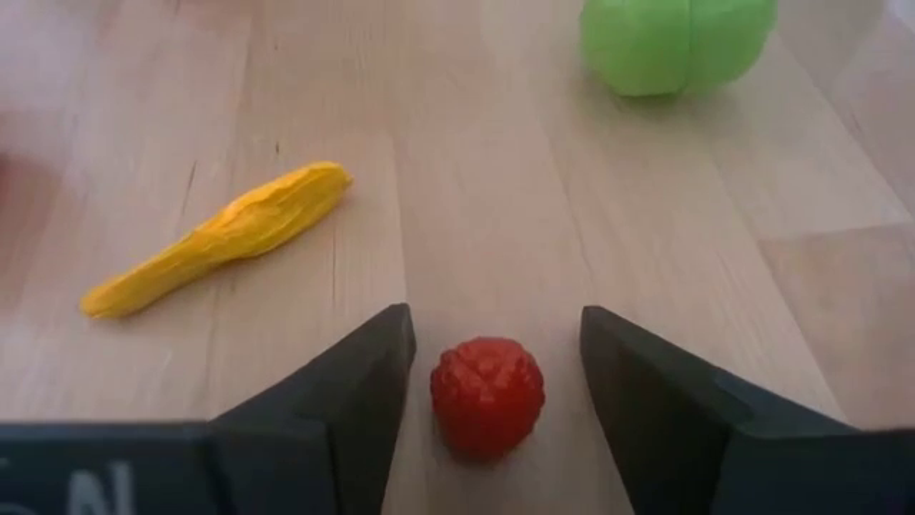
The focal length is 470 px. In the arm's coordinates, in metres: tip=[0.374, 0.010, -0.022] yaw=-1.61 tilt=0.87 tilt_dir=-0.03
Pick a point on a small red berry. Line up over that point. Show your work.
Small red berry: at (488, 396)
Spot straight below the gripper: (500, 333)
Offset right in the image ≈ -0.005 m
Offset up in the image ≈ -0.018 m
Image right, in the arm's axes = (cos(yaw), sin(yaw)) = (cos(-1.61), sin(-1.61)) = (-0.039, -0.999)
Image up, in the arm's axes = (-sin(yaw), cos(yaw)) = (0.999, -0.039)
Move = offset right × image right + offset up × image up = -0.005 × (-0.039, -0.999) + (-0.018) × (0.999, -0.039) = (-0.018, 0.006) m
Target = tip + move = (0.374, 0.010) + (-0.018, 0.006) = (0.356, 0.016) m
Length of the move = √((-0.018)² + 0.006²) = 0.019 m
Already lined up (within 0.02 m)? 0.019 < 0.02, so yes
